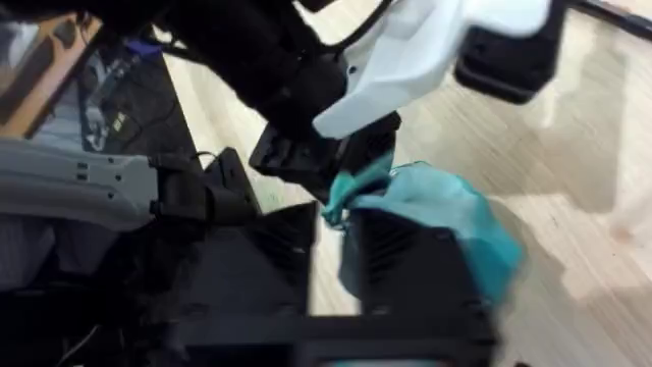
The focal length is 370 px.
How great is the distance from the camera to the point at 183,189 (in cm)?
38.5

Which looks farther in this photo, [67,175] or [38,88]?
[38,88]

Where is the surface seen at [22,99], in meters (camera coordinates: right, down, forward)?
(-1.286, -0.330, 1.556)

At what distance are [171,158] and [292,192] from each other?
0.15 meters

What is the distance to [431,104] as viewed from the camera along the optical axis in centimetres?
38.5

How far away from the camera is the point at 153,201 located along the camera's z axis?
35.3 centimetres

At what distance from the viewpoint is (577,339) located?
0.922 ft

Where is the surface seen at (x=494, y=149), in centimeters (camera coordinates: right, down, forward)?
(15.0, -2.6, 34.1)

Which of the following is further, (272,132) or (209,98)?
(209,98)

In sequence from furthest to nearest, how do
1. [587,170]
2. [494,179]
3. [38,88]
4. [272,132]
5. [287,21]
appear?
[38,88]
[494,179]
[587,170]
[272,132]
[287,21]

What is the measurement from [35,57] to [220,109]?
5.021 ft

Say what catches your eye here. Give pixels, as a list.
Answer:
- bag [448, 208]

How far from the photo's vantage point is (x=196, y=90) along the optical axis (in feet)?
2.06

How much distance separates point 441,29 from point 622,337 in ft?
0.92

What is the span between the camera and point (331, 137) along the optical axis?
19.9 cm

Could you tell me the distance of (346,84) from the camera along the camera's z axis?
0.19m

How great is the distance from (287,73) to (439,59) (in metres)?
0.09

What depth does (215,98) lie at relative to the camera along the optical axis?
0.59 metres
